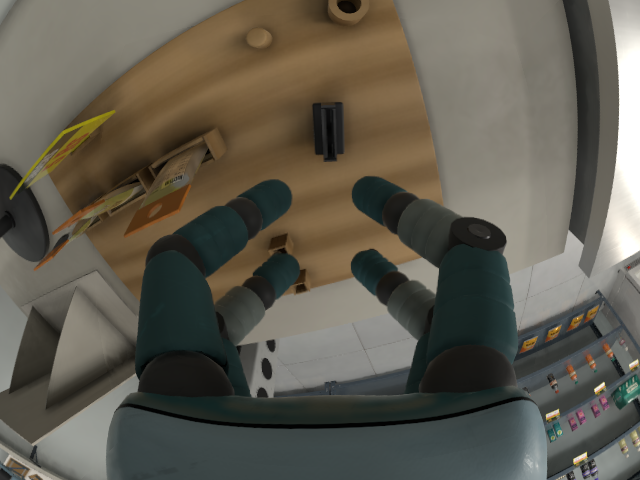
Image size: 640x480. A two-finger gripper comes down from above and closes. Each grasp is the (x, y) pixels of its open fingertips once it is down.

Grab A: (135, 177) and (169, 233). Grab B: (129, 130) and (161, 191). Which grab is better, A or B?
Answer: A

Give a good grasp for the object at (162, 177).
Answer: [[148, 174], [183, 224]]

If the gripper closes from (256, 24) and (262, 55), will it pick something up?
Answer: Yes

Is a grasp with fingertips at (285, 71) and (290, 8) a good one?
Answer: No

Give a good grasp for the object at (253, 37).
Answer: [[251, 59], [273, 19]]

